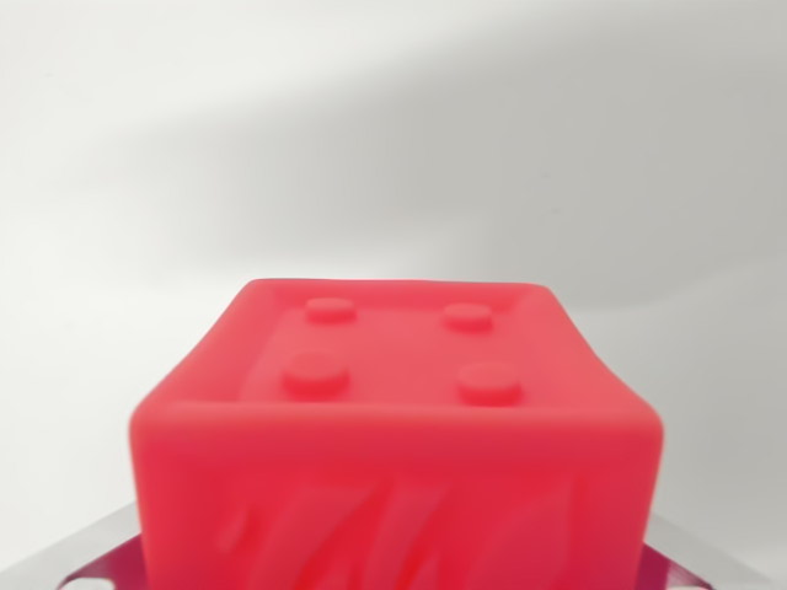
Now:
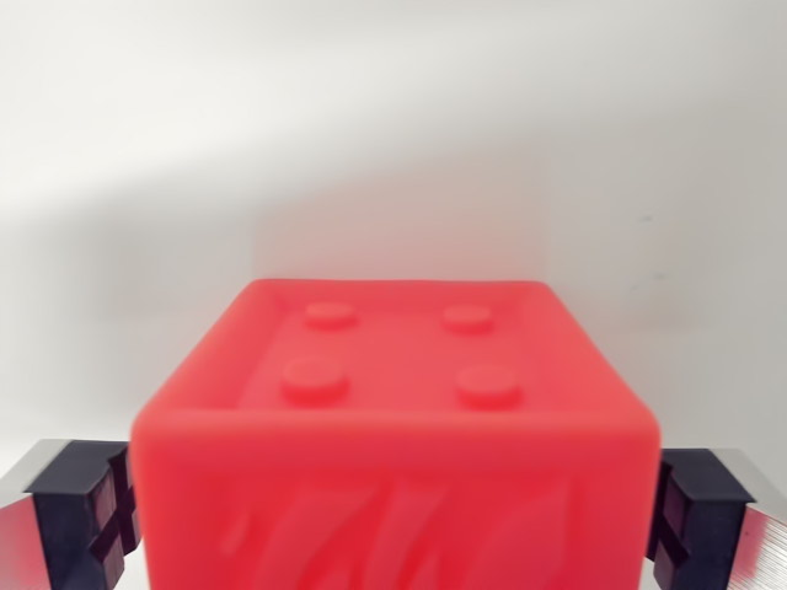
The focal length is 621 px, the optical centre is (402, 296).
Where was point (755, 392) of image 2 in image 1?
[614, 282]
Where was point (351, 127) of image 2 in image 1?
[369, 119]
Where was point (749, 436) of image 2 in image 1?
[612, 311]
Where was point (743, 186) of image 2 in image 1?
[598, 154]
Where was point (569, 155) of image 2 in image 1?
[497, 136]
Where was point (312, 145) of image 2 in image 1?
[346, 130]
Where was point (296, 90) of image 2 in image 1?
[338, 98]
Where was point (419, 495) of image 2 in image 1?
moved
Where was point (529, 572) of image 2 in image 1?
moved
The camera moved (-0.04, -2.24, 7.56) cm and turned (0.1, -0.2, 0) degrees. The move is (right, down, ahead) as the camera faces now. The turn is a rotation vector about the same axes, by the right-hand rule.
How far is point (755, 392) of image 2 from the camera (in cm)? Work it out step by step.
Same point in image 1: (614, 282)
Lens distortion: small
With the camera's turn undone = (614, 282) rotated by (-0.1, 0.2, 0) degrees = (616, 283)
Parallax in x = 616 - 755 = -139 px
Pixels from centre = 616 - 402 = 214 px
Depth = (focal length · move right - pixels from centre · move ahead) / parallax = (621 · (-0.04) - 214 · 7.56) / (-139) = (-24.84 - 1617.84) / (-139) = -1642.68 / (-139) = 11.8 cm
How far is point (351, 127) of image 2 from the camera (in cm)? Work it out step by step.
Same point in image 1: (369, 119)
Lens distortion: small
With the camera's turn undone = (369, 119) rotated by (-0.1, 0.2, 0) degrees = (371, 120)
Parallax in x = 371 - 351 = 20 px
Pixels from centre = 371 - 402 = -31 px
Depth = (focal length · move right - pixels from centre · move ahead) / parallax = (621 · (-0.04) - (-31) · 7.56) / 20 = (-24.84 - (-234.36)) / 20 = 209.52 / 20 = 10.5 cm
